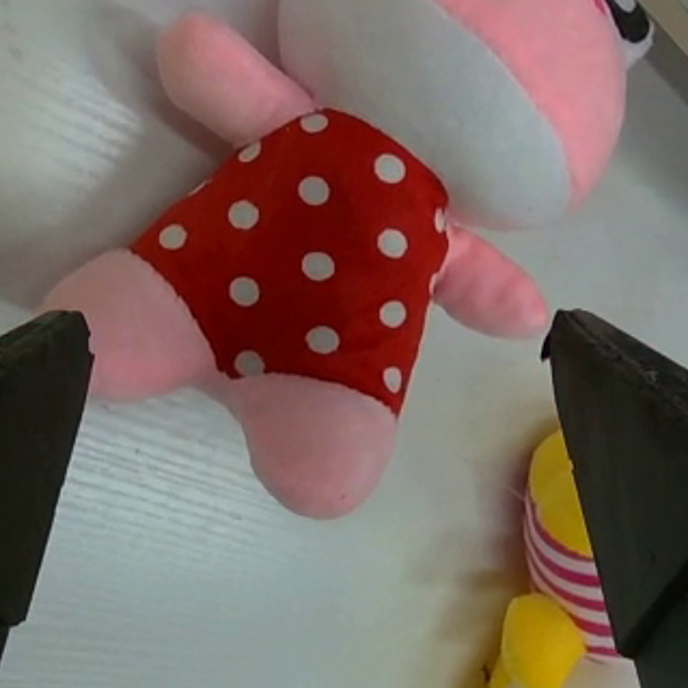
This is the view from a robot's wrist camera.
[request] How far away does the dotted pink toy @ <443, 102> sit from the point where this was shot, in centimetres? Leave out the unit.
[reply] 21.1
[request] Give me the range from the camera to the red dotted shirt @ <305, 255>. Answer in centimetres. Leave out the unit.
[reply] 21.8
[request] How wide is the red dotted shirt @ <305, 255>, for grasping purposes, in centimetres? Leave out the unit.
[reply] 7.4
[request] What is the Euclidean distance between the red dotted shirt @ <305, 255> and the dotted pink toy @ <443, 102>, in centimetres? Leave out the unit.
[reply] 5.2
